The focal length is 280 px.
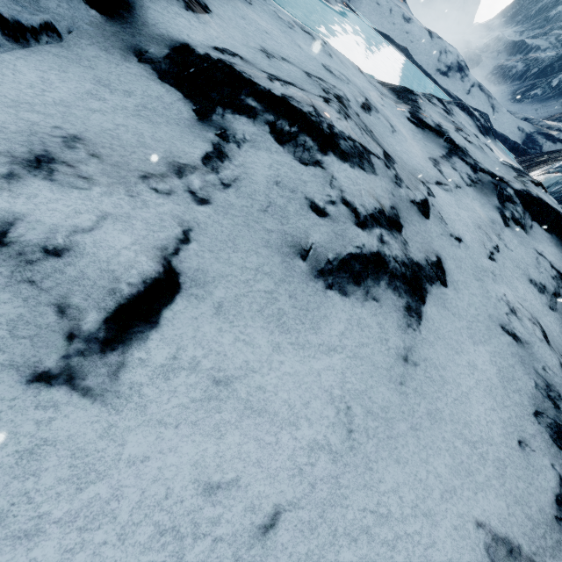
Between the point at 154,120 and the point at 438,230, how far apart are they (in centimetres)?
469

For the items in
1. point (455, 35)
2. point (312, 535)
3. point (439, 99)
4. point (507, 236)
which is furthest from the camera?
point (455, 35)

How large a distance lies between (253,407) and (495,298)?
4929 millimetres

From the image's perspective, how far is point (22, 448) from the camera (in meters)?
1.25

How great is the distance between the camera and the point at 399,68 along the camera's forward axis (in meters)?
21.7

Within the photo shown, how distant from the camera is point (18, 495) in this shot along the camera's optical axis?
1184 millimetres

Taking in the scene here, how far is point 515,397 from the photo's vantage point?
11.7ft

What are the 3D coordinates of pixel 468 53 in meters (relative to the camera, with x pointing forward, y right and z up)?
(52.28, 34.88, 42.40)

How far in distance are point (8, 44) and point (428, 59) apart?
40407mm

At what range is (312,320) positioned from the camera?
2.49 m

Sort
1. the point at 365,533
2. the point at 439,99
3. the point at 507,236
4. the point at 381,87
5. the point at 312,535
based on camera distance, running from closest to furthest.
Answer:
the point at 312,535 → the point at 365,533 → the point at 507,236 → the point at 381,87 → the point at 439,99

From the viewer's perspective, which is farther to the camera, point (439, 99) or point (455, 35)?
point (455, 35)

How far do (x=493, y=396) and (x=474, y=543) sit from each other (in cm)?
177

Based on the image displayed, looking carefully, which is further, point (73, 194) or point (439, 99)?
point (439, 99)

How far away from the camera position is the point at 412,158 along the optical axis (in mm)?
6879

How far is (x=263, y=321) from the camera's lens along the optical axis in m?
2.23

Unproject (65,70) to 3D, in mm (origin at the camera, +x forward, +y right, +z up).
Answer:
(2617, -2008, 1959)

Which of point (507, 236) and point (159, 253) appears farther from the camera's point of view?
point (507, 236)

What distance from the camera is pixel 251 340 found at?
2.09 meters

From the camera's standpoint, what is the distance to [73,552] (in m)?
1.18

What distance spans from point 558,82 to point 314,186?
66.3 meters

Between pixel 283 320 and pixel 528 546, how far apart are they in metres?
2.79

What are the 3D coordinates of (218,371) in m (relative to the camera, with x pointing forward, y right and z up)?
(1.85, -0.41, -0.59)
